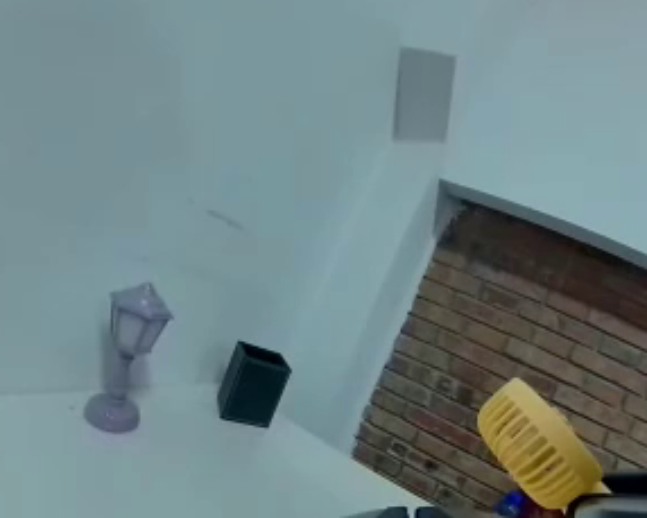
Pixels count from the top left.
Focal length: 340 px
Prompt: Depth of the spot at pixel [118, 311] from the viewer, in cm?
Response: 39.3

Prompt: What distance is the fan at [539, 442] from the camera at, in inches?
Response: 4.8

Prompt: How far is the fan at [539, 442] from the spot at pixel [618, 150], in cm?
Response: 89.7

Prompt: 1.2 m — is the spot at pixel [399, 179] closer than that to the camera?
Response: Yes

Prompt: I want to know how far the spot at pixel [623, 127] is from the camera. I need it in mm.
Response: 663

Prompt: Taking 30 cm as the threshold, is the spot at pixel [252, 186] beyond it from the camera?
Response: Yes

